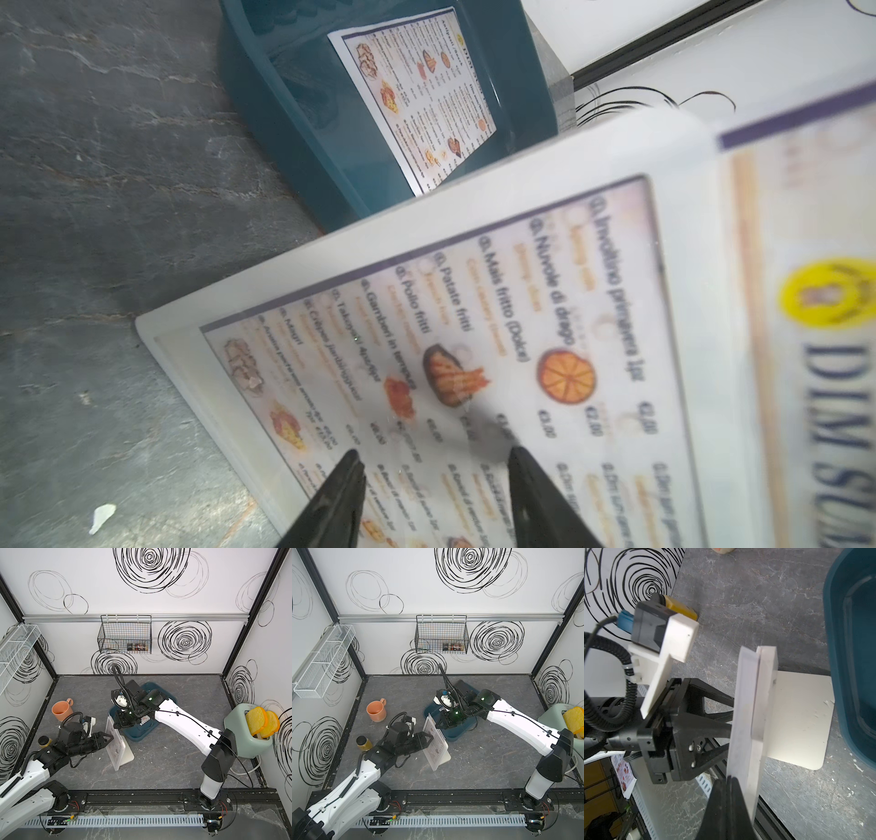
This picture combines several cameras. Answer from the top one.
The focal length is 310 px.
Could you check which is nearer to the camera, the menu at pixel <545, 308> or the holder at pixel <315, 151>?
the menu

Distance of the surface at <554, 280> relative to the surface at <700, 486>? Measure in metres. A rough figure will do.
0.06 m

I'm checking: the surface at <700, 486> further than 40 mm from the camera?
yes

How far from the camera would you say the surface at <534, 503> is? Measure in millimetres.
70 mm

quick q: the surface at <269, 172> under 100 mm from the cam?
no

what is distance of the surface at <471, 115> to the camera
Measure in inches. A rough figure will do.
15 in

